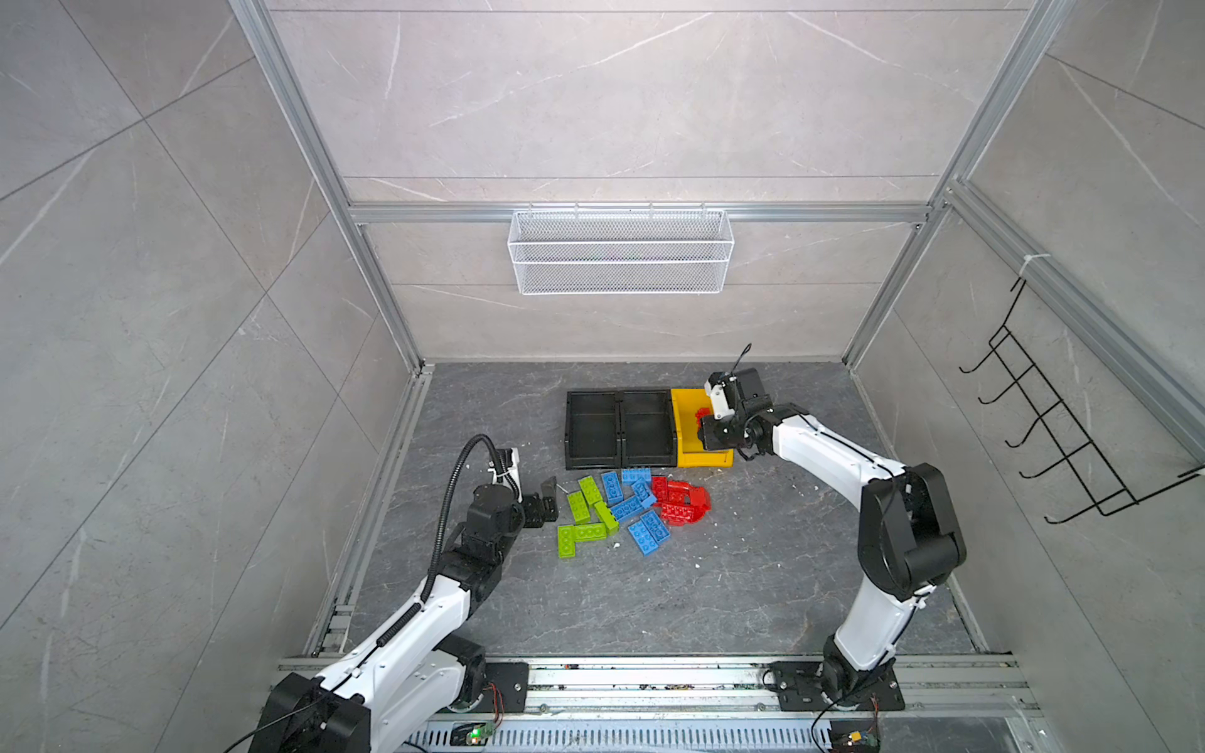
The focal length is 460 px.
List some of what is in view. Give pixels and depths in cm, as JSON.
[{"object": "aluminium base rail", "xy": [1001, 696], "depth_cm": 74.7}, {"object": "green lego brick", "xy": [590, 491], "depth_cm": 96.3}, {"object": "black wire hook rack", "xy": [1110, 494], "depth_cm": 59.0}, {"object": "white wire basket", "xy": [691, 258], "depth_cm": 95.8}]
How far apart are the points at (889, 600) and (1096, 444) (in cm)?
39.0
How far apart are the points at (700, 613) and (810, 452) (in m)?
0.40
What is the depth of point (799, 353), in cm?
127.2
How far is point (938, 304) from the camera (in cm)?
96.7
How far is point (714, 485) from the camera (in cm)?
99.7
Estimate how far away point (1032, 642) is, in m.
0.74
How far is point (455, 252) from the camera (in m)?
1.02
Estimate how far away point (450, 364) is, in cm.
123.8
